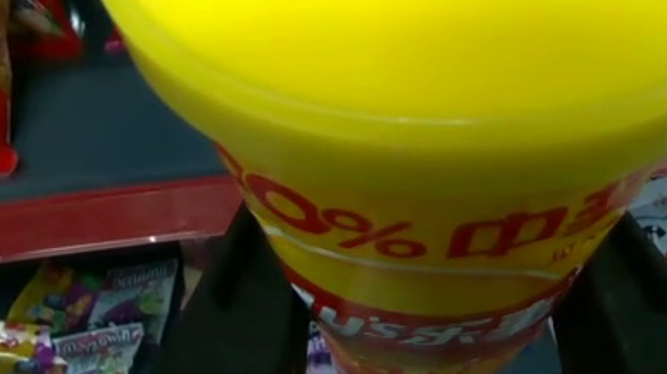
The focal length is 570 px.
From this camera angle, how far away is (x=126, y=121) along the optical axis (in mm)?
414

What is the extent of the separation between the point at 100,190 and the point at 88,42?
0.665ft

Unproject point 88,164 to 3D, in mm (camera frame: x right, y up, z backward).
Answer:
(-160, 15, -381)

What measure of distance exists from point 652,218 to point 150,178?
2.222ft

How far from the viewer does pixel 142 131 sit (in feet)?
1.322

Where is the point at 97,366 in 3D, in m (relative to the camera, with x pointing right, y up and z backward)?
(-0.282, -0.215, -0.706)

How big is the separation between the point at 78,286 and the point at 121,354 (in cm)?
16.2

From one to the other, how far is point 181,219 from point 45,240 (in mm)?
88

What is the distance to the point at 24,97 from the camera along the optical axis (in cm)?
45.1

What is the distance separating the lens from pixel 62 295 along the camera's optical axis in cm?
81.1

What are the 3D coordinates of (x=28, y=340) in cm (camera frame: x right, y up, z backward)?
(-38.9, -19.6, -75.9)

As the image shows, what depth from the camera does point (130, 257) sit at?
845 mm

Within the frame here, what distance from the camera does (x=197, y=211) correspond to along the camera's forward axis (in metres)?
0.365

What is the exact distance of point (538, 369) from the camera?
66.8 cm

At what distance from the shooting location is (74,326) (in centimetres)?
76.7

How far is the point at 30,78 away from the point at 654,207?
76.5cm

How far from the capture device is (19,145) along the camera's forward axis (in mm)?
405
